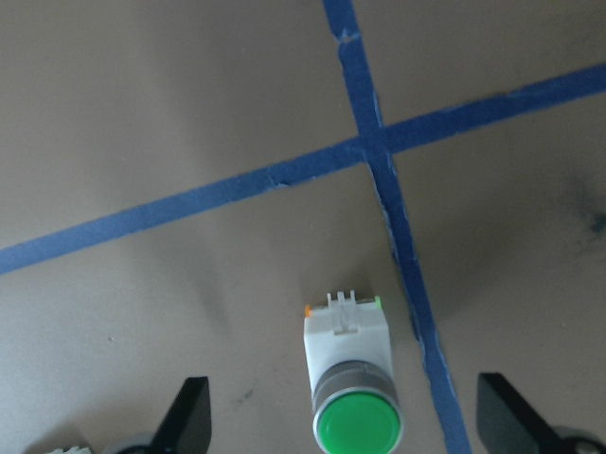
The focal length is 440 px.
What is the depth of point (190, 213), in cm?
17.3
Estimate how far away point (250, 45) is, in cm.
15.8
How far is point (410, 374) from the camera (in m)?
0.192
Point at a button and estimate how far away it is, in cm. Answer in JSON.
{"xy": [347, 374], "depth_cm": 13.4}
